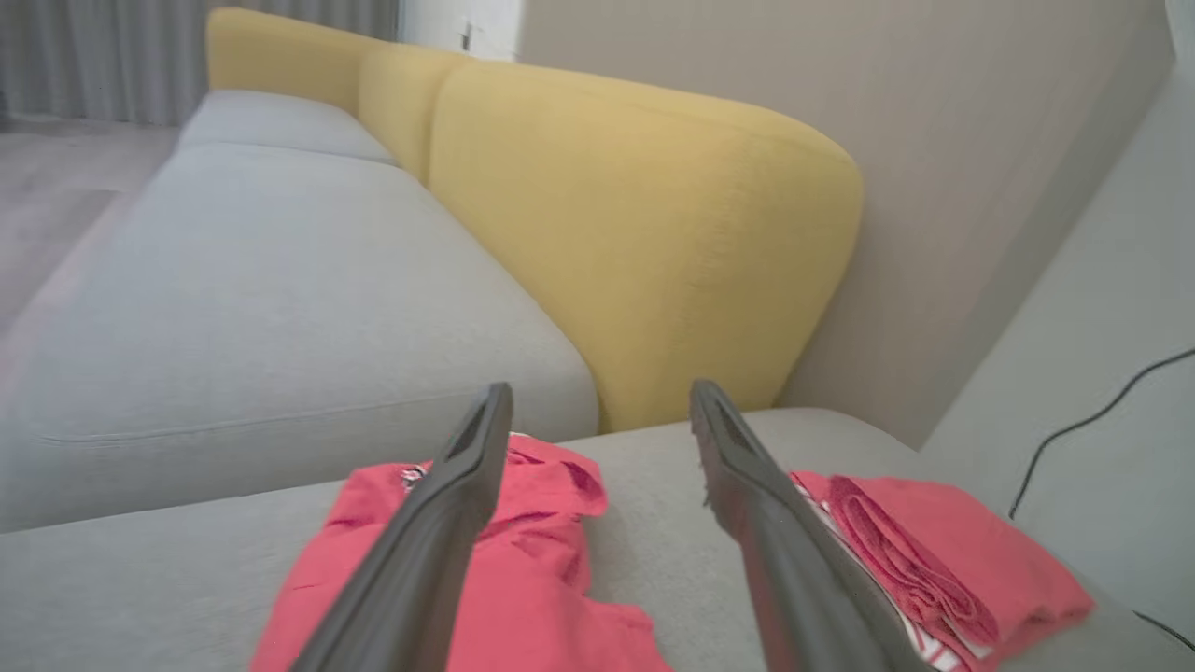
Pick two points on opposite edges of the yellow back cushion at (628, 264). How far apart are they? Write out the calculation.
True size ≈ 45.1 cm
Edges: (601, 409), (661, 89)
Size in the image = √((661 - 601)² + (409 - 89)²) = 326 px
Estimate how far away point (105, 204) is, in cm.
140.4
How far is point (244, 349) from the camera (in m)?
0.415
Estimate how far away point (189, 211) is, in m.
0.640
